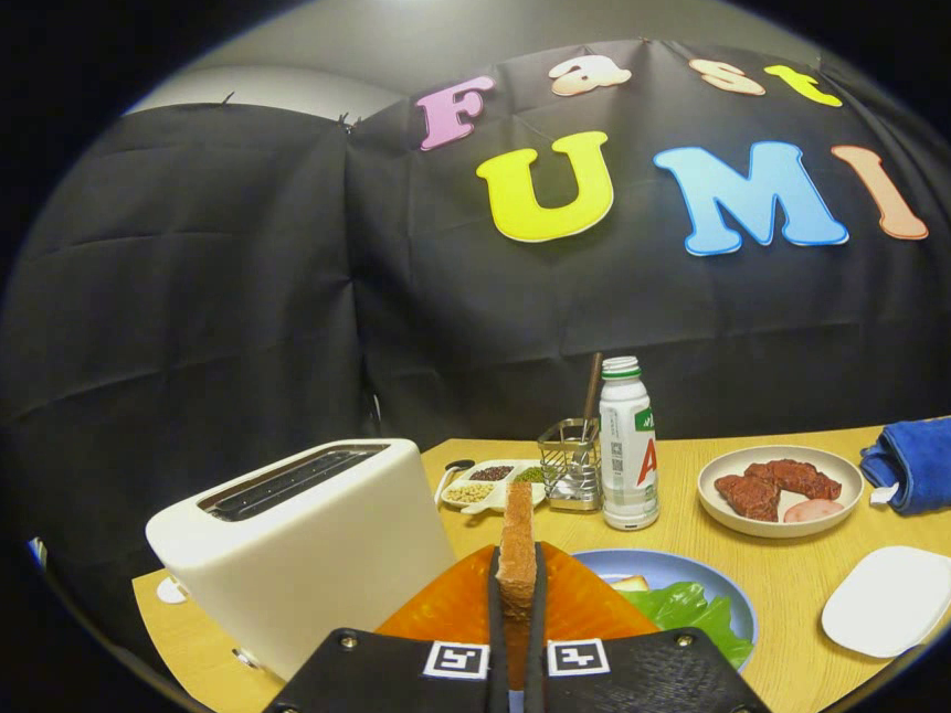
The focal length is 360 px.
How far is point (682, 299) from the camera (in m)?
0.581
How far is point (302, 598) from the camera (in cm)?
14.0
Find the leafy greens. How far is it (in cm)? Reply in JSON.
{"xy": [688, 610], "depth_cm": 18.4}
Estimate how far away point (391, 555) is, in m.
0.212
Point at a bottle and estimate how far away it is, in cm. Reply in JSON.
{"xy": [629, 445], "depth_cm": 33.6}
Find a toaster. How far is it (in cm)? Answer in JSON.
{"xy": [318, 539], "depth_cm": 16.4}
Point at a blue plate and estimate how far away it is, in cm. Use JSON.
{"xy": [738, 605], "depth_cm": 17.4}
